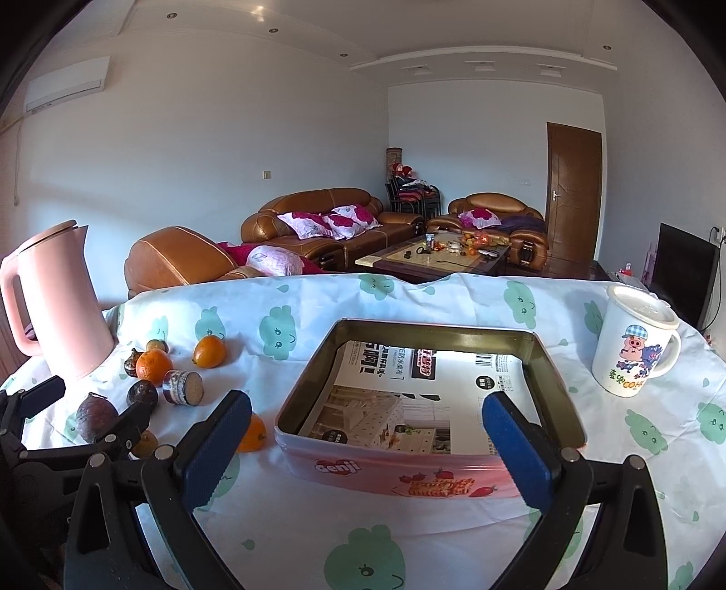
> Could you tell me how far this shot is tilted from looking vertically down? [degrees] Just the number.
66
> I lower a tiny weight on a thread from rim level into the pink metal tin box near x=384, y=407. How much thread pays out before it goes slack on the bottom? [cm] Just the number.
4.4
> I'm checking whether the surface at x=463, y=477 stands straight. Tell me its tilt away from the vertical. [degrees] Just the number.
4
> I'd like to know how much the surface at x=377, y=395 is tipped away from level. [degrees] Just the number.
0
